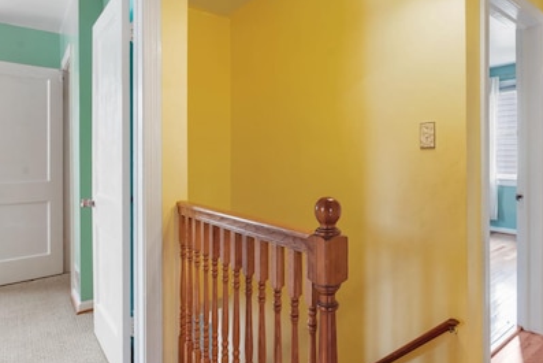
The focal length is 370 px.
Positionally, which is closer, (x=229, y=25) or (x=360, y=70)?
(x=360, y=70)

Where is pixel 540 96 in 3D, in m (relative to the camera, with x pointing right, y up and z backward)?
(1.72, 0.54, -2.06)

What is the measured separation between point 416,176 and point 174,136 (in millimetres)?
1236

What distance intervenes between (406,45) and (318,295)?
4.57 ft

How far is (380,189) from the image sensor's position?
2.05 m

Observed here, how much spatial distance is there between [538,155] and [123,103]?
2422 millimetres

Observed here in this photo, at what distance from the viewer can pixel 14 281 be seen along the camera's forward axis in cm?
376

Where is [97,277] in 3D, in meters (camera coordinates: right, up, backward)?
(-1.01, -0.56, -2.46)

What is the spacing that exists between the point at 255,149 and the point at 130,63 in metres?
1.48

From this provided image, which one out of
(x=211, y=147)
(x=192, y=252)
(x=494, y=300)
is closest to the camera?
(x=192, y=252)

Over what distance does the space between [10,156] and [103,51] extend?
2102mm

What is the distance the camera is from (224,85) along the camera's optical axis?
354 centimetres

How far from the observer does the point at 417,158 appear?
1794 millimetres

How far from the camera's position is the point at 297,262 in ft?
3.68

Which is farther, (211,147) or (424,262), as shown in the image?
(211,147)

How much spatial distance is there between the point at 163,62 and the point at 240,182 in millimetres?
1781

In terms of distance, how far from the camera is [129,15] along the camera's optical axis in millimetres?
1847

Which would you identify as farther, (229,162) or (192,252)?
(229,162)

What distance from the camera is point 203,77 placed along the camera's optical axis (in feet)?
11.3

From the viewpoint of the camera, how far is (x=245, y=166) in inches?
133

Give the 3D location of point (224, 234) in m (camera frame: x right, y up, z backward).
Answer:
(-0.16, -0.20, -1.48)

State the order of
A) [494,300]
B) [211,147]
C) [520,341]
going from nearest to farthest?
[520,341] < [494,300] < [211,147]

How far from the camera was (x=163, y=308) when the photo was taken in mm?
1895
